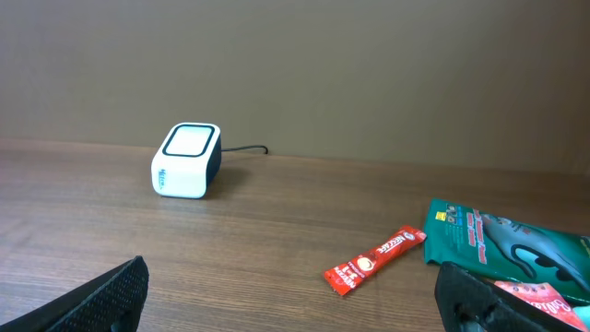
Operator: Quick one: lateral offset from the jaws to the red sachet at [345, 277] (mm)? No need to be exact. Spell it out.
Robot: Right by fifty-seven millimetres
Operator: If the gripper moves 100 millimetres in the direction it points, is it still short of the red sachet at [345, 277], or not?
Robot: Yes
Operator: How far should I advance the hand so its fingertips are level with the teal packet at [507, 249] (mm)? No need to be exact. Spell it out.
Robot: Two hundred sixteen millimetres
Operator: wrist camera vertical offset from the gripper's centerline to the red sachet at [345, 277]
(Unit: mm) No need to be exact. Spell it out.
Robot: Down by one hundred seventy-nine millimetres
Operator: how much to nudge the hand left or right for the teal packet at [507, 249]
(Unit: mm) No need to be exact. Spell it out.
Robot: Right by two hundred sixty-one millimetres
